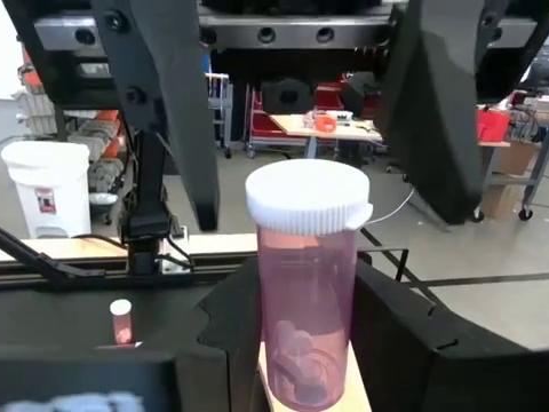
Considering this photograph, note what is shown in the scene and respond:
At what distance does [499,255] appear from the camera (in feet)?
9.321

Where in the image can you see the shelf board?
[356,393]

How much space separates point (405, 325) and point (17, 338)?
0.613 metres

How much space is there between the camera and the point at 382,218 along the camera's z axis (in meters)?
3.291

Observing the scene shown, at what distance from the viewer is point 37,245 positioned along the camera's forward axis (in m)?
0.722

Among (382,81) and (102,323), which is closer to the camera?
(382,81)

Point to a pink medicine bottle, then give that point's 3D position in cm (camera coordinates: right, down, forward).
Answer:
(305, 285), at (0.7, 1.9, 8.7)

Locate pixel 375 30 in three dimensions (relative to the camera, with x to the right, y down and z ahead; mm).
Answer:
(36, -62, 132)

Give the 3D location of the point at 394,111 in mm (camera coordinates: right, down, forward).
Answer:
(42, -33, 130)

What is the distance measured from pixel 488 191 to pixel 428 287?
1614 mm

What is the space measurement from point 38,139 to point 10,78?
3275 millimetres

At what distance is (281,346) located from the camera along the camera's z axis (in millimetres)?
94

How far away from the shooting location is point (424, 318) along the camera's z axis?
0.068 metres

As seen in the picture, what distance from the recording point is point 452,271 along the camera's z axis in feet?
8.384

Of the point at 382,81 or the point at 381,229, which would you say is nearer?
the point at 382,81

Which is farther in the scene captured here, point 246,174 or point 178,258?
point 246,174

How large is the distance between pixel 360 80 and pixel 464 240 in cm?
324.9

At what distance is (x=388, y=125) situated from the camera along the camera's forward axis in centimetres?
13.5

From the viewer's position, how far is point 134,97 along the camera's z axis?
4.96 inches
